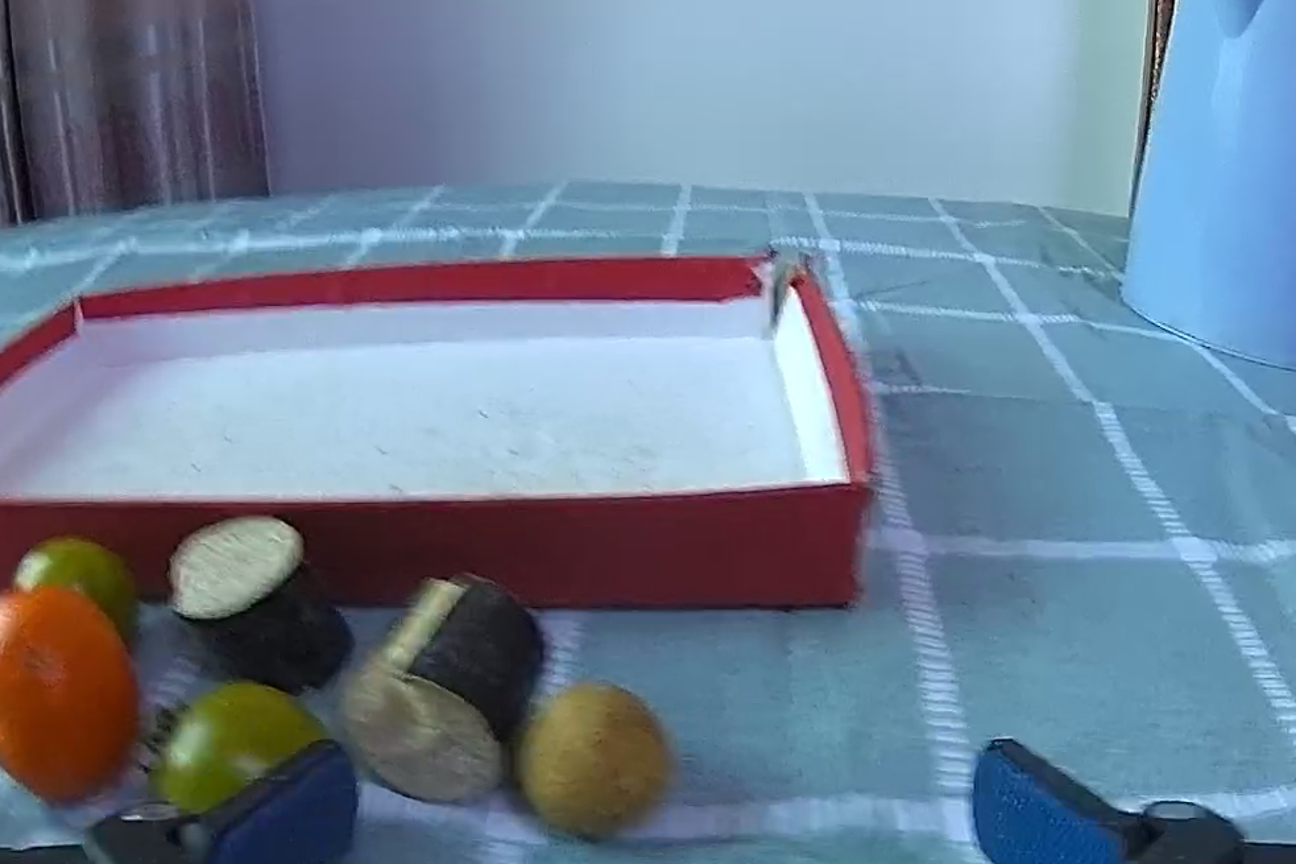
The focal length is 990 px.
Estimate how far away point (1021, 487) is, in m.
0.299
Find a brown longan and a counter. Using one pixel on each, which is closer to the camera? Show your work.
Brown longan: at (592, 759), depth ≈ 17.1 cm
Counter: at (1267, 559), depth ≈ 26.1 cm
Comparison: 17.1 < 26.1
Answer: brown longan
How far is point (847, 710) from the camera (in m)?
0.211
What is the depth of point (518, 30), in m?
1.159
